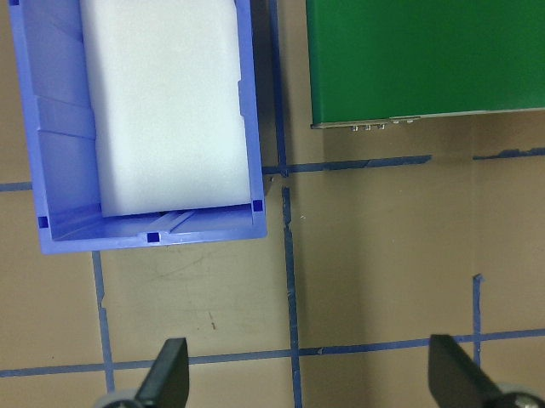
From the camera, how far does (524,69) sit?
407 mm

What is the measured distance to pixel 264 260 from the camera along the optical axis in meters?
0.495

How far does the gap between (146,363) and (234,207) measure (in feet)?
0.789

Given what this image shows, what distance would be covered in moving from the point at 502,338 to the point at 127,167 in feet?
1.691

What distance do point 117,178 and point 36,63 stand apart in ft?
0.461

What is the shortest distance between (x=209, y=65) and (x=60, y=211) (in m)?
0.215

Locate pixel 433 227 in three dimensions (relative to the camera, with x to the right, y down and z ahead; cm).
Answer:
(19.8, 2.9, 49.4)

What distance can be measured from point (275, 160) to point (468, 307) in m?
0.312

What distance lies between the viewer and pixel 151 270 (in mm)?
494

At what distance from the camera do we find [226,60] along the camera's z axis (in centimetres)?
43.4

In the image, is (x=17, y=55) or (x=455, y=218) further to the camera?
(x=455, y=218)

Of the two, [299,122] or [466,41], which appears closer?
[466,41]

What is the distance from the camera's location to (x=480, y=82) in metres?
0.407

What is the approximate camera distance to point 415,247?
19.54 inches

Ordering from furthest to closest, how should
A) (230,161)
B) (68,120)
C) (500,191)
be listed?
(500,191) > (230,161) > (68,120)

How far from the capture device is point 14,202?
0.482 metres

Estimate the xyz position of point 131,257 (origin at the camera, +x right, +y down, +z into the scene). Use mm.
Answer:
(-180, 67, 492)

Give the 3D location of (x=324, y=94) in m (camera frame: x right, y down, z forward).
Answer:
(0.050, -0.114, 0.408)

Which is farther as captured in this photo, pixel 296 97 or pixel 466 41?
pixel 296 97

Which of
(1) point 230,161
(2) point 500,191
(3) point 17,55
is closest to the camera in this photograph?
(3) point 17,55

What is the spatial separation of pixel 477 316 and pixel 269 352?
0.893 ft

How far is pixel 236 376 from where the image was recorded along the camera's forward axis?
1.679 ft

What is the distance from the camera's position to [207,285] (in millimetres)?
498
